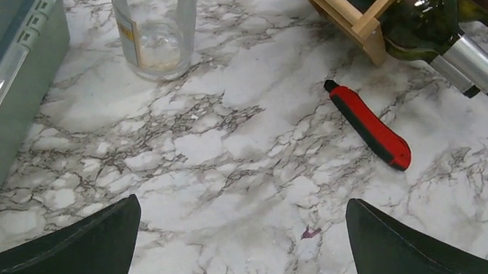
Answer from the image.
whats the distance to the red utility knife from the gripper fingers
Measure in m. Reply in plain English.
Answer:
The red utility knife sits 0.355m from the gripper's fingertips.
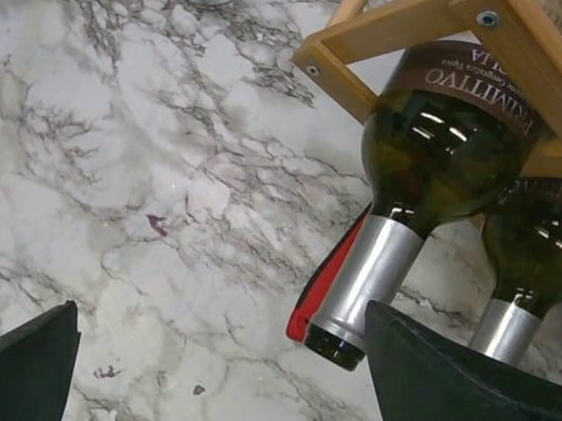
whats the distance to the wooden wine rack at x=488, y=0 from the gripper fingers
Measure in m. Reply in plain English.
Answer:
The wooden wine rack sits 0.133m from the gripper's fingertips.
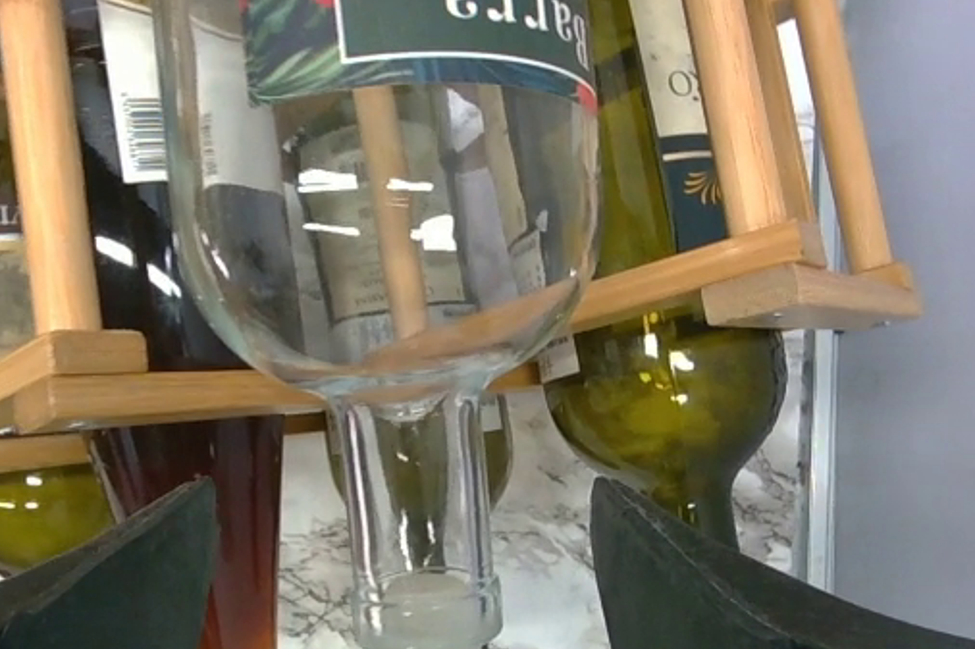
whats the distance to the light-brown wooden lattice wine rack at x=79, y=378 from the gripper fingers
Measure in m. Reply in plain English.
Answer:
The light-brown wooden lattice wine rack sits 0.067m from the gripper's fingertips.
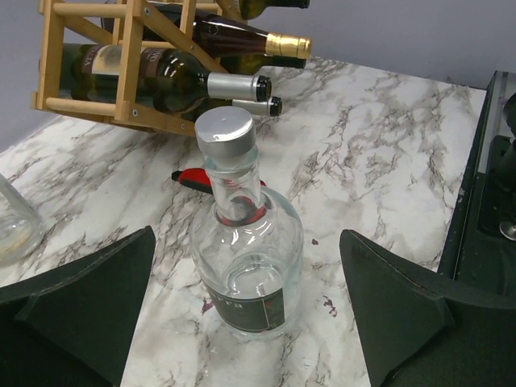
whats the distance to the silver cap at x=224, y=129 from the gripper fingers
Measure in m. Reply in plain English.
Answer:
The silver cap at x=224, y=129 sits 0.060m from the gripper's fingertips.
